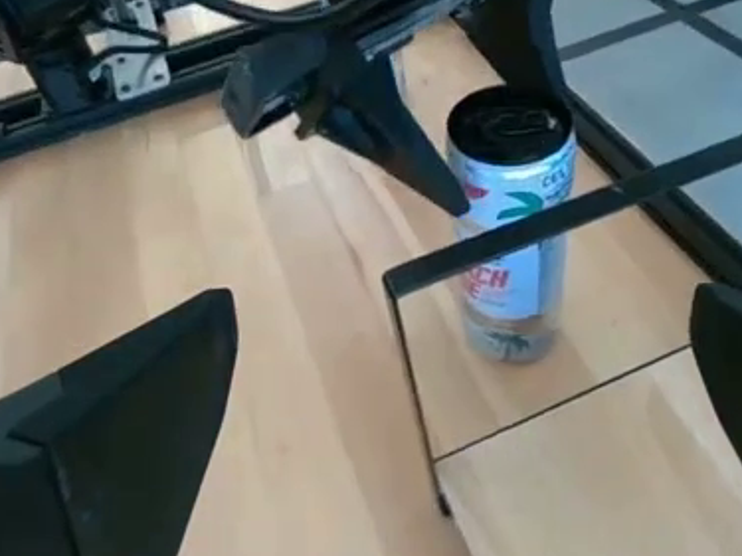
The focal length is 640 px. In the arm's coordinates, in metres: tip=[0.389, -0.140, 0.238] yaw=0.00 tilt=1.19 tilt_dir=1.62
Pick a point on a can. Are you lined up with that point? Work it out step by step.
Can: at (509, 123)
Spot straight below the gripper: below the picture
Gap right in the picture ≈ 0.026 m
Gap up in the picture ≈ 0.165 m
Picture right, in the arm's axes = (cos(yaw), sin(yaw)) = (cos(0.00), sin(0.00)) = (1.000, 0.000)
Picture up, in the arm's axes = (-sin(yaw), cos(yaw)) = (0.000, 1.000)
Move = gap right * picture right + gap up * picture up = 0.026 * (1.000, 0.000) + 0.165 * (0.000, 1.000) = (0.026, 0.165) m
Target = tip + move = (0.389, -0.140) + (0.026, 0.165) = (0.415, 0.025) m
Length of the move = sqrt(0.026^2 + 0.165^2) = 0.167 m
Lined up (within 0.02 m)? 0.167 >= 0.02, so no
